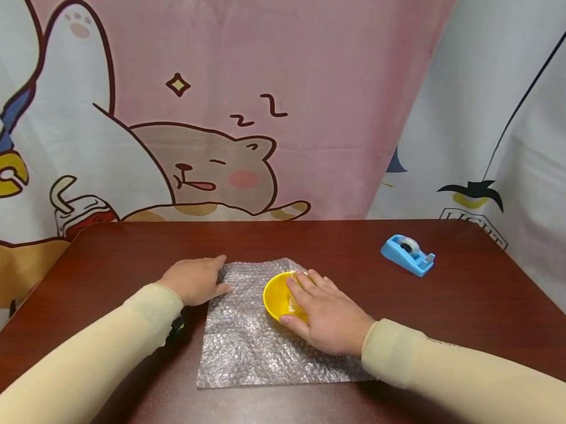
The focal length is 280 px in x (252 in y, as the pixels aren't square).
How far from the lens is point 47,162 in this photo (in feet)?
1.77

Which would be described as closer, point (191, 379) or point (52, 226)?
point (191, 379)

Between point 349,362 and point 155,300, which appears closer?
point 155,300

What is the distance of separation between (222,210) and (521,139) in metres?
0.65

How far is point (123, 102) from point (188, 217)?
321mm

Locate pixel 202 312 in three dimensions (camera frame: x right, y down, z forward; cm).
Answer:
(-14.6, 20.1, 49.5)

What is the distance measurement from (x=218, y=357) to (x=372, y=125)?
0.52m

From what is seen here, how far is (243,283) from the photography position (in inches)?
21.74

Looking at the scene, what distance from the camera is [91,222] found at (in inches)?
26.89

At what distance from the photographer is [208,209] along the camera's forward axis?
0.68 metres

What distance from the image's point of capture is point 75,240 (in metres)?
0.62

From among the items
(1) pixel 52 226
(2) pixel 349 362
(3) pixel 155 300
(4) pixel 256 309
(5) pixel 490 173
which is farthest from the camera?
(5) pixel 490 173

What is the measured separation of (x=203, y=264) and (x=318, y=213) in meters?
0.33

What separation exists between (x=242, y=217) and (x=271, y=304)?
0.985 ft

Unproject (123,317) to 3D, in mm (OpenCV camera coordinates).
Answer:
(-209, 153, 353)

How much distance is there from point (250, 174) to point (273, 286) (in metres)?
0.27

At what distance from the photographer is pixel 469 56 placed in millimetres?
498

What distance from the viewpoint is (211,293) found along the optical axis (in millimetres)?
470

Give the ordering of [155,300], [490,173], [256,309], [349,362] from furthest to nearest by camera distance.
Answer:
[490,173], [256,309], [349,362], [155,300]

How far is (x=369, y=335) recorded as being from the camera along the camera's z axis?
1.180 ft

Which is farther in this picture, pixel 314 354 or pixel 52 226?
pixel 52 226

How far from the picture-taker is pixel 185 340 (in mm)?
454

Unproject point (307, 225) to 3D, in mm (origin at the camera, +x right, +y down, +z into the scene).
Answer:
(65, 41, 745)
